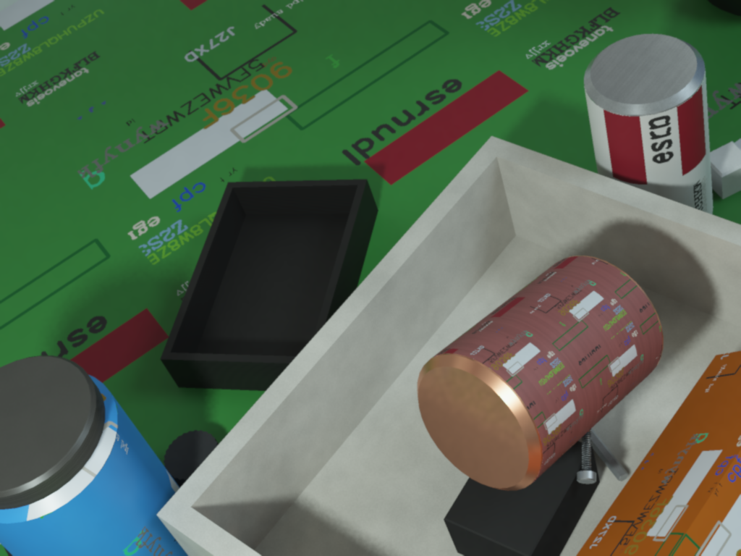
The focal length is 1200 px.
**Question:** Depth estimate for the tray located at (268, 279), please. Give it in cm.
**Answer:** about 80.0 cm

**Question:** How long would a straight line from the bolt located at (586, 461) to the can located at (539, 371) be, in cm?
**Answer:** about 8.9 cm

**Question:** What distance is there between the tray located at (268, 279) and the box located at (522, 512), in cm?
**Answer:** about 27.2 cm

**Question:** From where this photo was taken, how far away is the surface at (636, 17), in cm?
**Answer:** about 88.0 cm

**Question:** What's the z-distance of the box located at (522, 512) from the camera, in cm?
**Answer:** about 60.1 cm

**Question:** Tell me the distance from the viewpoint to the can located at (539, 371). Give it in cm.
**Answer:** about 54.2 cm

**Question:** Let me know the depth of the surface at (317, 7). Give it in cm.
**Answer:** about 98.8 cm

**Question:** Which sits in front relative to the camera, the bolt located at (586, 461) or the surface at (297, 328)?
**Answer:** the bolt located at (586, 461)

